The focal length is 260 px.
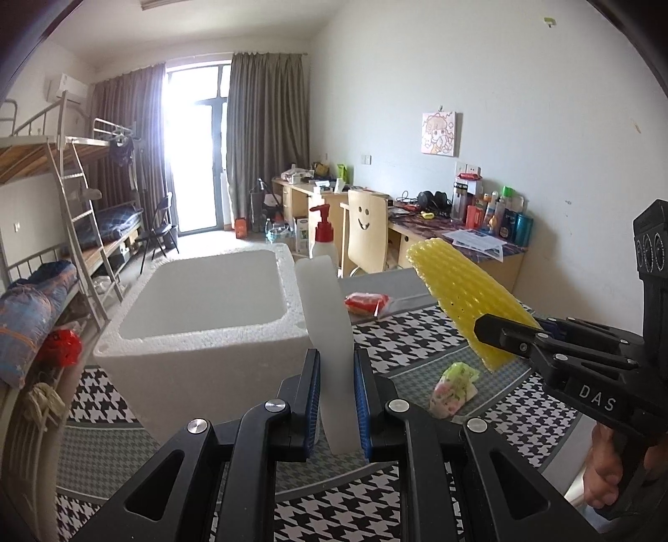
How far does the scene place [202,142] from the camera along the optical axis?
2.845m

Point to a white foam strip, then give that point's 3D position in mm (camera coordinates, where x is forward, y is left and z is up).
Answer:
[326, 329], at (126, 5, -19)

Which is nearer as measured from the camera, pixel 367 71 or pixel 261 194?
pixel 367 71

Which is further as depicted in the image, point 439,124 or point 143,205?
point 143,205

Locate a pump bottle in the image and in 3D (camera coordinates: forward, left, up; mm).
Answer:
(324, 238), at (356, 16, 74)

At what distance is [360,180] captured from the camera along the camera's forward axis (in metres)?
2.330

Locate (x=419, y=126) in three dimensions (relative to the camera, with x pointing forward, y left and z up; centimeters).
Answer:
(145.0, -58.2, 114.3)

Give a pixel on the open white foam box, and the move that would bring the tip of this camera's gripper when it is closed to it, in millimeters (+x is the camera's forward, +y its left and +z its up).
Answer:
(200,299), offset (148, 162, 24)

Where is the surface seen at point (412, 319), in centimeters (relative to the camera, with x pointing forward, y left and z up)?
(45.5, -14.0, -5.2)

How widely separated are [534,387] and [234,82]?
410.5cm

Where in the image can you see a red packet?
(365,302)

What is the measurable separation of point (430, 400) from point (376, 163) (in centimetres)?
216.3

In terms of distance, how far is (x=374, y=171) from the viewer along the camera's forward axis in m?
2.080

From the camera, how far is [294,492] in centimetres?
18.9

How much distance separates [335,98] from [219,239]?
233.8cm

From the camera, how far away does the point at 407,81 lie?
1383 millimetres

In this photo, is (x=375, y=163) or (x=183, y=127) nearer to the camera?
(x=375, y=163)

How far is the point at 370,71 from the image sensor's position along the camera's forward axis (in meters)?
1.689

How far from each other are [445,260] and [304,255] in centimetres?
253.3

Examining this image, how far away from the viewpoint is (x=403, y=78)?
140.6cm

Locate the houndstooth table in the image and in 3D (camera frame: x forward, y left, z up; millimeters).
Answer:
(417, 346), at (389, -130, -89)

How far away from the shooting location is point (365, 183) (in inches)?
88.31
